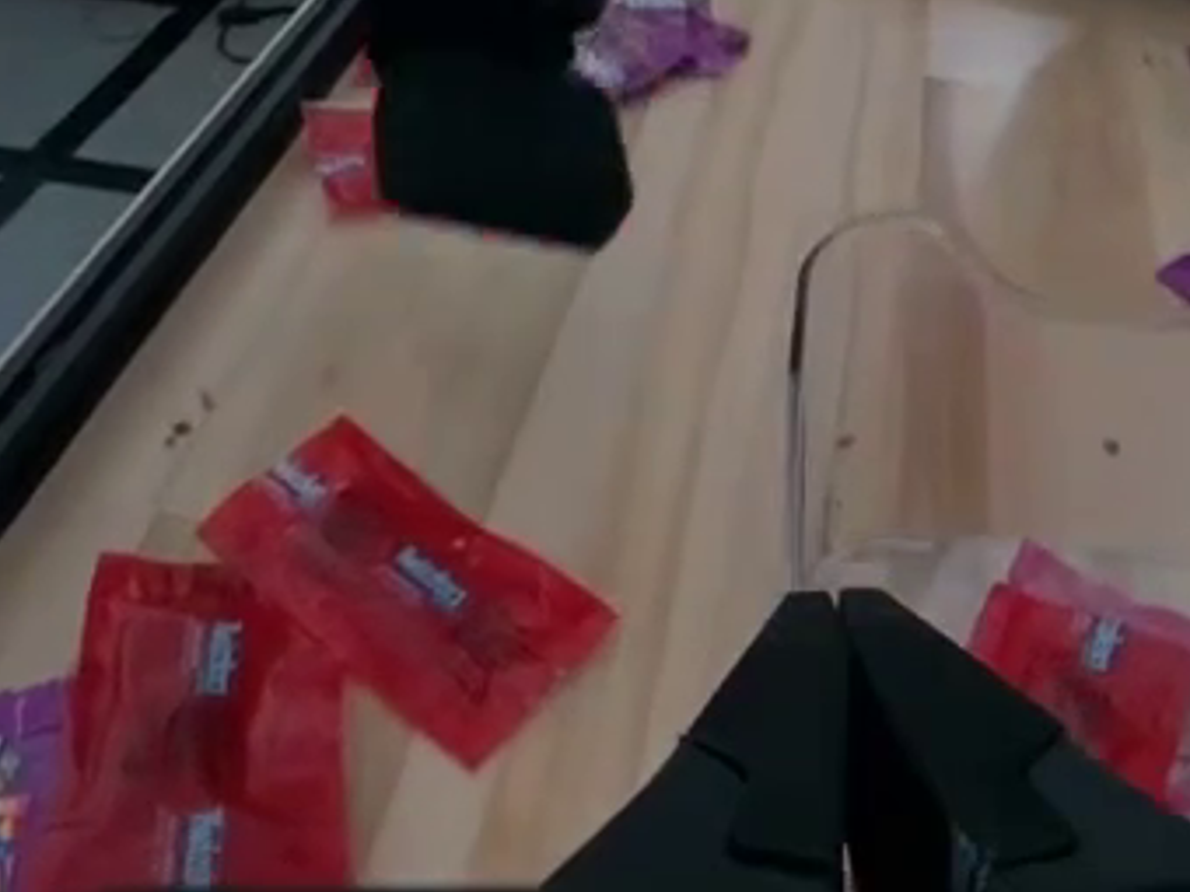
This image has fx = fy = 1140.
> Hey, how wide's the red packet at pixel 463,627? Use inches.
2.0
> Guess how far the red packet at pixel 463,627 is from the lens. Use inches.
11.6
